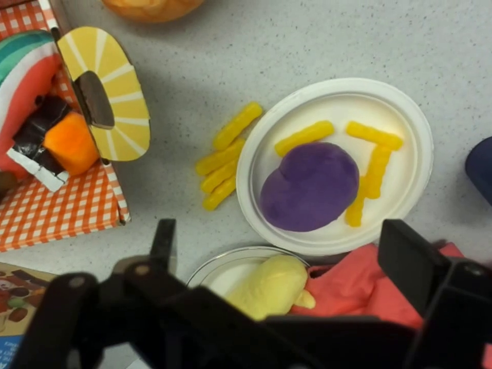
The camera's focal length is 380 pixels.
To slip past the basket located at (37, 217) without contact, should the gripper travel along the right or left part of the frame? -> right
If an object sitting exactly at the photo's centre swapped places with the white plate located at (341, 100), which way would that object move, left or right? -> right
